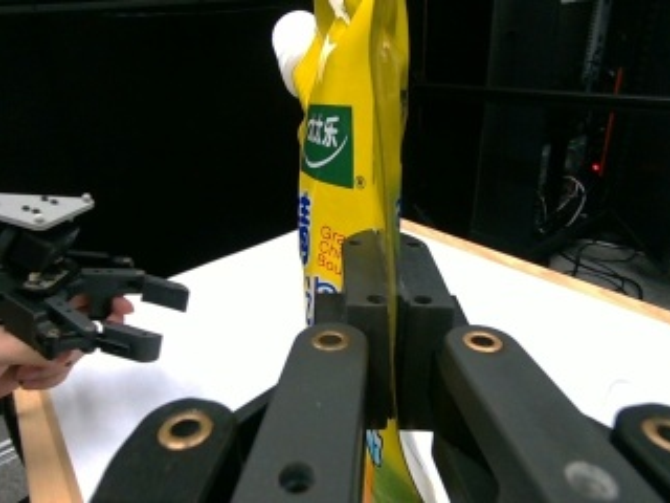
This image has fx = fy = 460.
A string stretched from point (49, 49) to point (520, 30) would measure 1.3m.
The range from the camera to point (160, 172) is 1.2m.
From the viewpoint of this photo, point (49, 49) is 1.0m away.
